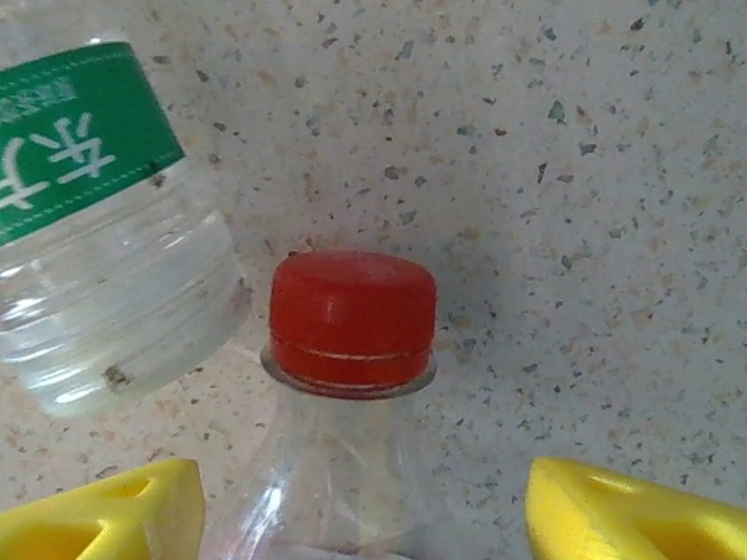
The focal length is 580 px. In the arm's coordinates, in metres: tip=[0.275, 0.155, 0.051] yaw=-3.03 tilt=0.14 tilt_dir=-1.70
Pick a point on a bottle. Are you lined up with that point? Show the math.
Bottle: at (334, 528)
Where the gripper would land: (355, 368)
Gap right in the image ~ -0.005 m
Gap up in the image ~ -0.040 m
Image right, in the arm's axes = (cos(yaw), sin(yaw)) = (cos(-3.03), sin(-3.03)) = (-0.994, -0.111)
Image up, in the arm's axes = (-sin(yaw), cos(yaw)) = (0.111, -0.994)
Move = gap right * image right + gap up * image up = -0.005 * (-0.994, -0.111) + (-0.040) * (0.111, -0.994) = (0.001, 0.040) m
New position = tip + move = (0.275, 0.155) + (0.001, 0.040) = (0.276, 0.195) m
Length of the move = sqrt(0.001**2 + 0.040**2) = 0.040 m
Lined up (within 0.02 m)? 0.040 >= 0.02, so no
